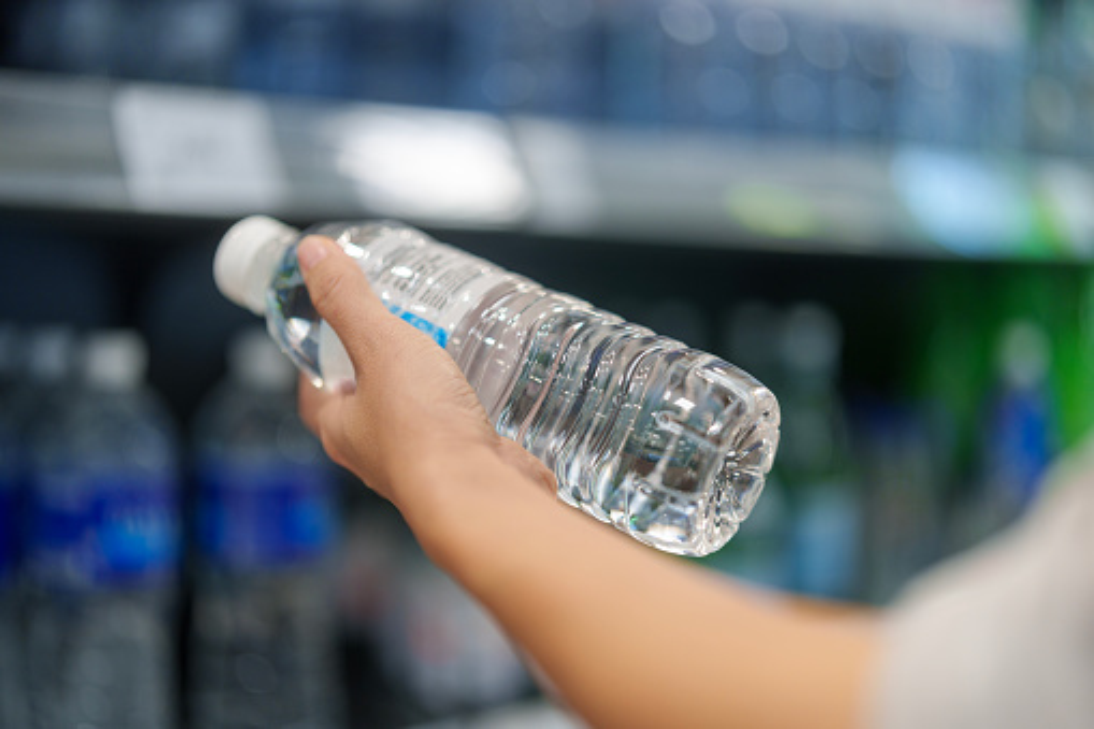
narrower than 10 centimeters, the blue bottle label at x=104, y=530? yes
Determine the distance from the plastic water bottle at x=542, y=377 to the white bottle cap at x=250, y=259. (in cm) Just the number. 10.5
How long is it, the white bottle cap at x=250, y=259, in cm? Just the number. 3.0
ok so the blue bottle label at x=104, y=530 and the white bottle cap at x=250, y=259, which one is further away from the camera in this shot blue bottle label
